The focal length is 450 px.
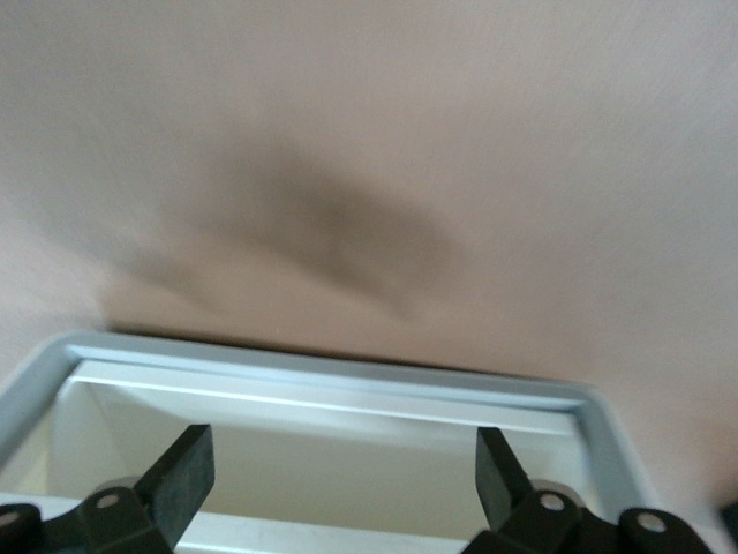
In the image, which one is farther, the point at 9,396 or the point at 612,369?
the point at 612,369

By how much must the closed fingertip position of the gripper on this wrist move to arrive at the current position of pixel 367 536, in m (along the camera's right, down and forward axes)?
(0.008, 0.035, 0.005)

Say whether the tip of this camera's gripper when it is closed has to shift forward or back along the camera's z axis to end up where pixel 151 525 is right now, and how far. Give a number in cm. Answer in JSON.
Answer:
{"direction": "back", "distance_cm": 7.2}

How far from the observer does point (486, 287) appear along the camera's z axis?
0.199m

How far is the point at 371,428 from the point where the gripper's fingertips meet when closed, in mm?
65

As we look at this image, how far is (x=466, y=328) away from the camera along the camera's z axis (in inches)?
8.45

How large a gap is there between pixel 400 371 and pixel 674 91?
157 mm

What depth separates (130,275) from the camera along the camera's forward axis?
0.704ft

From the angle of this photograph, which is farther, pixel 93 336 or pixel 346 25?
pixel 93 336

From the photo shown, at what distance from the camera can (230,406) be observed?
221 millimetres

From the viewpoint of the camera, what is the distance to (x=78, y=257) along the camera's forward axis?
211 millimetres

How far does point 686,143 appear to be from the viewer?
6.03 inches

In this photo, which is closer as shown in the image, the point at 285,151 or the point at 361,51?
the point at 361,51

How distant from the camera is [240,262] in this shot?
0.668ft

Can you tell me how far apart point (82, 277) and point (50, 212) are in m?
0.036

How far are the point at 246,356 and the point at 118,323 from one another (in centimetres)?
7.4

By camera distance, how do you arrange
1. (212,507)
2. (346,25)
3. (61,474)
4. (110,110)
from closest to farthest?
(346,25)
(110,110)
(61,474)
(212,507)

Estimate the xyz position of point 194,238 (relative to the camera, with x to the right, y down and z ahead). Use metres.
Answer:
(-0.079, -0.019, 0.198)

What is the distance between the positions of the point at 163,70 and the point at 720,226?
0.214 metres

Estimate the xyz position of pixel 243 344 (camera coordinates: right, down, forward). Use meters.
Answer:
(-0.068, 0.033, 0.236)

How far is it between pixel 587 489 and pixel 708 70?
17.7 centimetres

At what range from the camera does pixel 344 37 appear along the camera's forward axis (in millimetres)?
144

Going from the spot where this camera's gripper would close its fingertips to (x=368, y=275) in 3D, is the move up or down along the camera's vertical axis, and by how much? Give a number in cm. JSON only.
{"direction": "up", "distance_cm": 6.5}

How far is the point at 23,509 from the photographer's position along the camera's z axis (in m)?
0.104

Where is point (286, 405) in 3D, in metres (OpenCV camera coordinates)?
(-0.043, 0.061, 0.221)

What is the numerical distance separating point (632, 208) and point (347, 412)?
0.154 m

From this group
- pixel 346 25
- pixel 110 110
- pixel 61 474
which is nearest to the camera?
pixel 346 25
